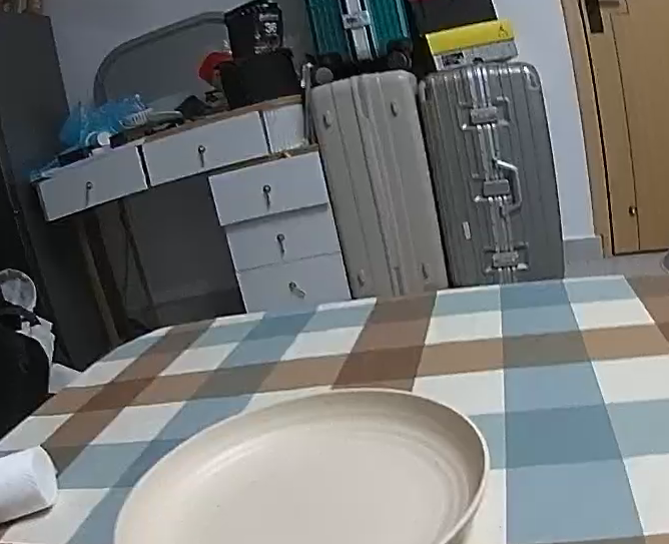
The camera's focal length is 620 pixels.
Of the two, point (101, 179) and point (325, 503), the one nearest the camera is point (325, 503).
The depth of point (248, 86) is 6.9 feet.
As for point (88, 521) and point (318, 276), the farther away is point (318, 276).
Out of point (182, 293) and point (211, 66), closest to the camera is point (211, 66).
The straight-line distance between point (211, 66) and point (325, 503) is 7.5 feet.
